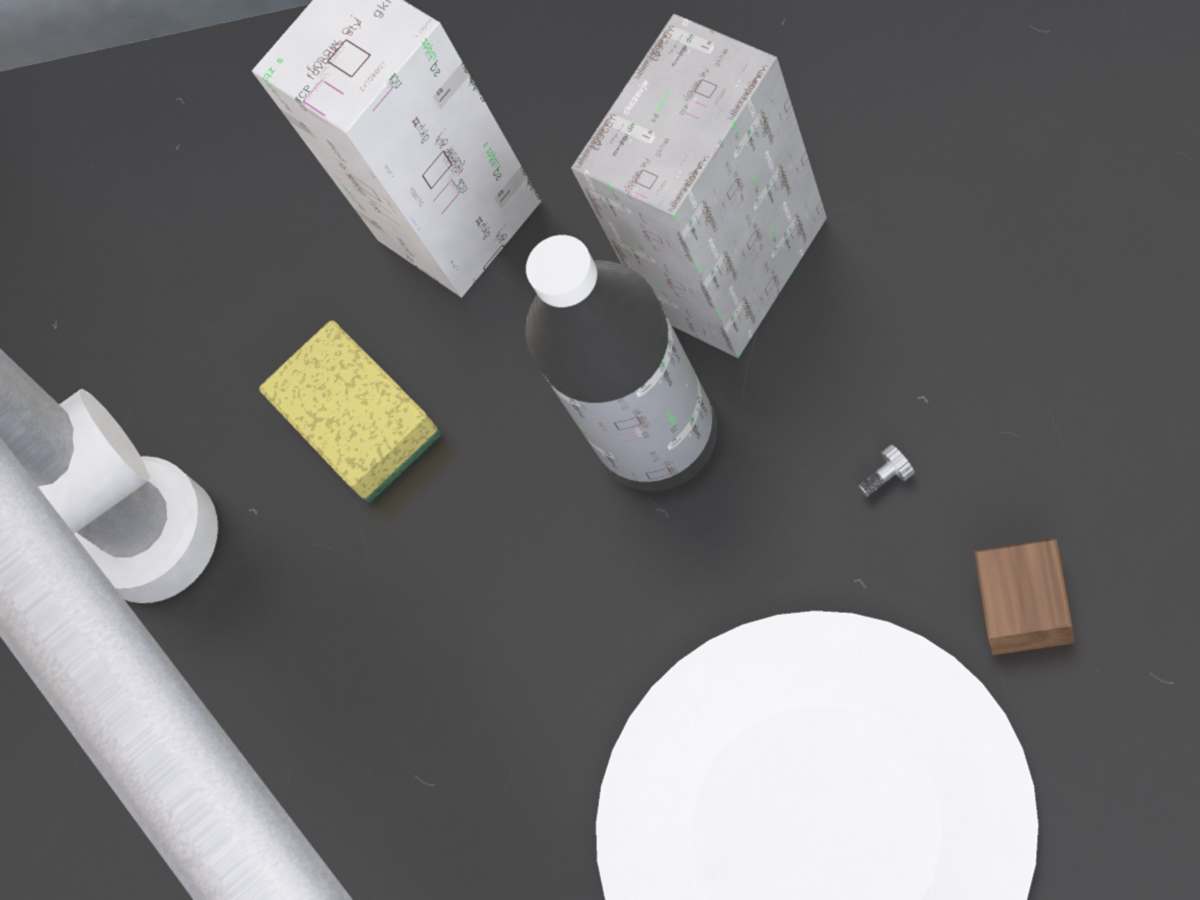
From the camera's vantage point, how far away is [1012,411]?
1.085 metres

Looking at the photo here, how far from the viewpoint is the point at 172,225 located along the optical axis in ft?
4.133

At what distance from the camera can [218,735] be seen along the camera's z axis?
0.769m

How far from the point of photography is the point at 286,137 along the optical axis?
4.144ft

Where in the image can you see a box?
[705,182]

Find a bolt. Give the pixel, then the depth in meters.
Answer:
[888, 470], 1.076 meters

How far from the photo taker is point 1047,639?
102.2 centimetres

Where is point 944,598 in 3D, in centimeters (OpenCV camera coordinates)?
(17.5, 7.6, 105.7)

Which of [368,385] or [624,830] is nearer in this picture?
[624,830]

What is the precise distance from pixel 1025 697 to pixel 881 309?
22.8cm

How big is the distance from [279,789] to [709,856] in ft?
0.782

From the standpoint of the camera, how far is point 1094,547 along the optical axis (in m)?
1.048

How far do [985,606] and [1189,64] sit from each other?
1.106 ft

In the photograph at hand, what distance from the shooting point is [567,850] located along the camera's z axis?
3.467ft

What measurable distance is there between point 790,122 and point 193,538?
39.6 cm

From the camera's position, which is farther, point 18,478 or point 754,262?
point 754,262

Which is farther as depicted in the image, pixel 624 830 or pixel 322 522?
pixel 322 522

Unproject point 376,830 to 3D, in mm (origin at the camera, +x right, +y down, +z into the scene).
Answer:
(-117, 199, 1086)

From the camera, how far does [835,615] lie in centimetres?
105.2
